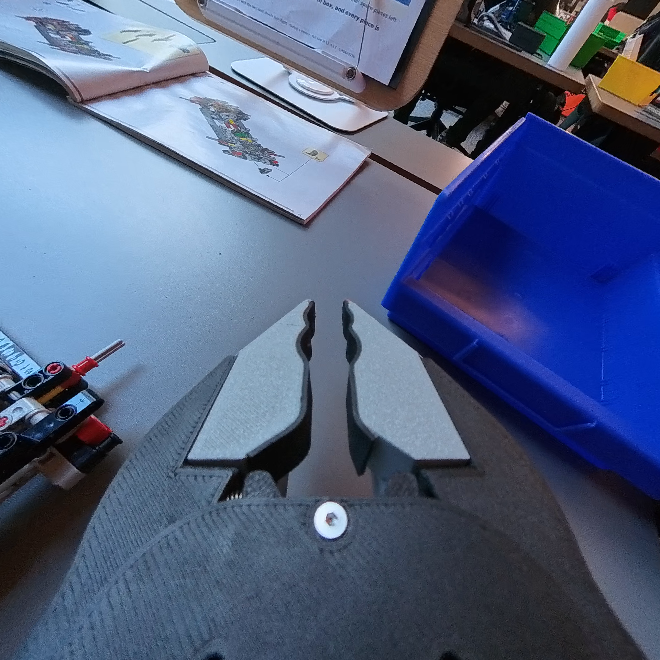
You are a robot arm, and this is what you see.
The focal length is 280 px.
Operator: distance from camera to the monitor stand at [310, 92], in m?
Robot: 0.431
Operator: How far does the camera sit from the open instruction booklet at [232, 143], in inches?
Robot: 12.0
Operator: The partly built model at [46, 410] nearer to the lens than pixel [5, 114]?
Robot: yes
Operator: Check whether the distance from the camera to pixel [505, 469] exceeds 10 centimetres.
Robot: no
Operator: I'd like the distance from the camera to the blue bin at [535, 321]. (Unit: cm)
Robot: 27.1
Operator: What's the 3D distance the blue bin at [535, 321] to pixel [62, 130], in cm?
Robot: 48.0
